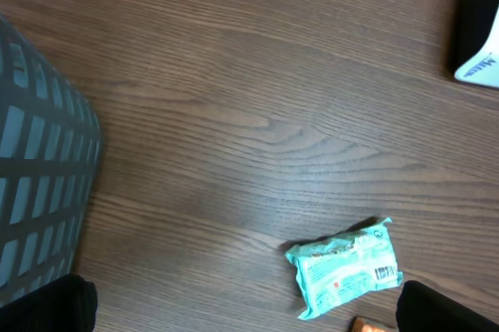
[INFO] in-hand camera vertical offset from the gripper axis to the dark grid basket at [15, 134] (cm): up 2.3
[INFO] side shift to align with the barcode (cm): right 15.1
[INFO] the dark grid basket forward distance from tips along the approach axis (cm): 8.1
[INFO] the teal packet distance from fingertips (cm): 26.7
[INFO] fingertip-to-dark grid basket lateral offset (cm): left 11.3
